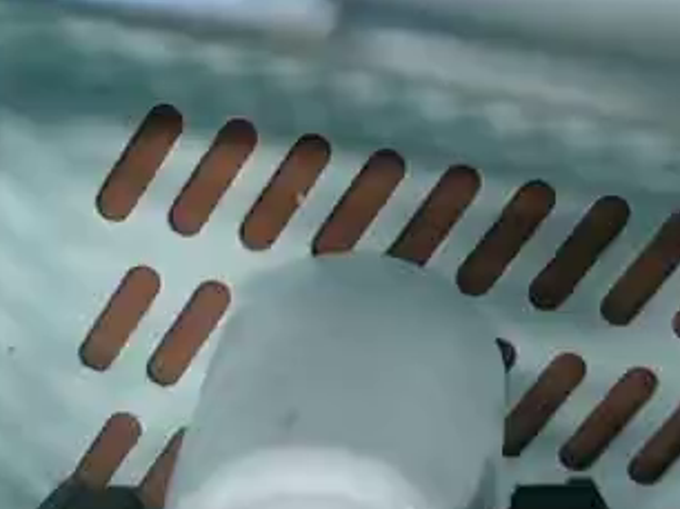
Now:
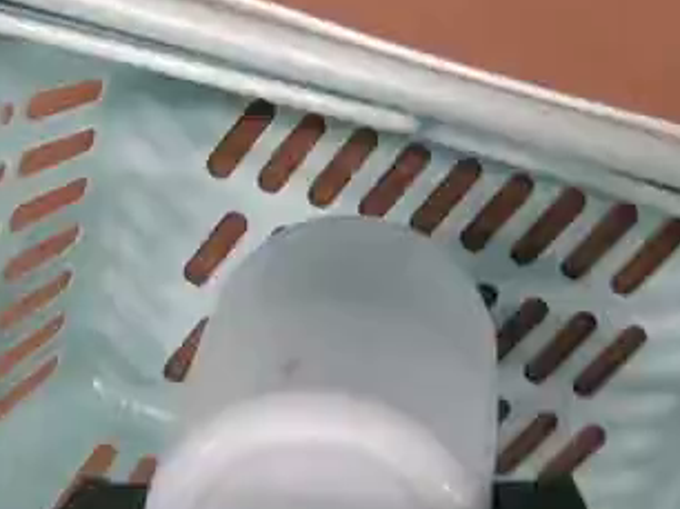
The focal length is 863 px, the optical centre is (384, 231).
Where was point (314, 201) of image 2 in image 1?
[249, 241]
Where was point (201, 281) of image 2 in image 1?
[104, 364]
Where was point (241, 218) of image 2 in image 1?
[151, 274]
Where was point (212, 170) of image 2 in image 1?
[103, 209]
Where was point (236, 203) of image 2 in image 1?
[142, 253]
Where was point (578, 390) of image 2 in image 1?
[637, 474]
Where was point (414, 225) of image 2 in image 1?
[395, 256]
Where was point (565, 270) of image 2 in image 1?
[607, 311]
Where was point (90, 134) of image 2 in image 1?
out of view
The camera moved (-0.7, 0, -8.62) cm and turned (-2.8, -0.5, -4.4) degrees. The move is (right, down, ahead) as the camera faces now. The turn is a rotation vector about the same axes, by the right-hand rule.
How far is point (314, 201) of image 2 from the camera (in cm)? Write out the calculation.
In image 1: (249, 241)
Lens distortion: small
With the camera's turn undone = (249, 241) rotated by (2.8, 0.5, 4.4) degrees = (258, 189)
Shift in x = 258 - 314 = -56 px
Pixels from centre = 258 - 384 = -126 px
Depth = (focal length × move right - pixels from centre × move ahead) / shift = (863 × (-0.7) - (-126) × (-8.62)) / (-56) = (-604.1 - 1086.12) / (-56) = -1690.22 / (-56) = 30.2 cm
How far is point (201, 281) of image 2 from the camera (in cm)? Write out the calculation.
In image 1: (104, 364)
Lens distortion: small
With the camera's turn undone = (104, 364) rotated by (2.8, 0.5, 4.4) degrees = (106, 300)
Shift in x = 106 - 201 = -95 px
Pixels from centre = 106 - 384 = -278 px
Depth = (focal length × move right - pixels from centre × move ahead) / shift = (863 × (-0.7) - (-278) × (-8.62)) / (-95) = (-604.1 - 2396.36) / (-95) = -3000.46 / (-95) = 31.6 cm
